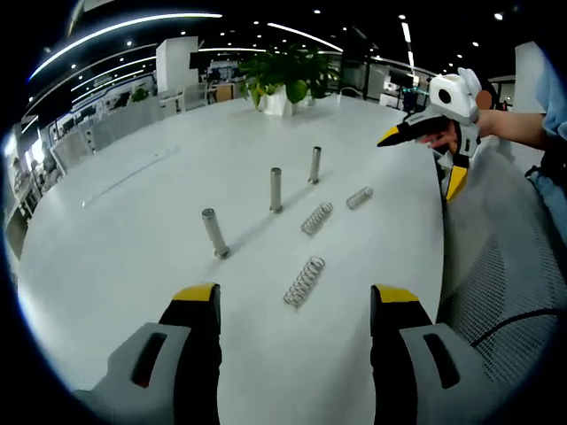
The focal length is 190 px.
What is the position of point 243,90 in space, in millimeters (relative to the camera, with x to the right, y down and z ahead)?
(-198, -477, 646)

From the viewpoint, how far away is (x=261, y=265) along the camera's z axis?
0.577 feet

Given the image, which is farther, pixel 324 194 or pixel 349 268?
pixel 324 194

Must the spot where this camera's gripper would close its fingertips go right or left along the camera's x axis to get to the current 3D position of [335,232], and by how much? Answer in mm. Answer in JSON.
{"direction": "right", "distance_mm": 47}

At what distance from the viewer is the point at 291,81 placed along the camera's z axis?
1.699 ft

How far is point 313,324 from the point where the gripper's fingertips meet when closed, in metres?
0.043

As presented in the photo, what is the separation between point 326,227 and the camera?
21.9cm

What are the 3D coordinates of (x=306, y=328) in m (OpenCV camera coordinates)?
(0.013, 0.098, 0.129)

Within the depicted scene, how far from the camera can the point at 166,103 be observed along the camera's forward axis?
204.9 centimetres

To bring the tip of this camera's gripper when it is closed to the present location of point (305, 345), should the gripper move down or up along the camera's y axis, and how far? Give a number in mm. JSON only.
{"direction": "down", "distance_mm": 50}

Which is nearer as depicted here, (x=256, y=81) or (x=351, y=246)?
(x=351, y=246)

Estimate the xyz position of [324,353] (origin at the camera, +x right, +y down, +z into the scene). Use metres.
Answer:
(0.026, 0.114, 0.111)

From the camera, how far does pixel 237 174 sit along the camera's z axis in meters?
0.304

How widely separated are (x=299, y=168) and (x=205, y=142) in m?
0.276

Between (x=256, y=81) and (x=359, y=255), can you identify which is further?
(x=256, y=81)

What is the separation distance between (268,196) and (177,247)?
14.0 centimetres

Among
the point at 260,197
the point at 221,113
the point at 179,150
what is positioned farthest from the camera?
the point at 221,113

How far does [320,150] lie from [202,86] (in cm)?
337.5

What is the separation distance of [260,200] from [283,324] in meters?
0.165

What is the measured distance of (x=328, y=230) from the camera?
0.703 feet

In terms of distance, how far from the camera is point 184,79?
337.5 centimetres

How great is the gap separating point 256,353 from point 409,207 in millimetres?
279

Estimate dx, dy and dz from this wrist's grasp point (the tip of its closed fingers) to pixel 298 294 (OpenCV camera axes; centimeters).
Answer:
(0.2, 1.9, 3.8)

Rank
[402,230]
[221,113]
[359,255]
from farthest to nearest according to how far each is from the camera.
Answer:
1. [221,113]
2. [402,230]
3. [359,255]

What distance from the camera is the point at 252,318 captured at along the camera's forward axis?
0.439 feet

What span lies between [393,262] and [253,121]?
1.908ft

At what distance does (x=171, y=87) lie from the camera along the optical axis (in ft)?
10.593
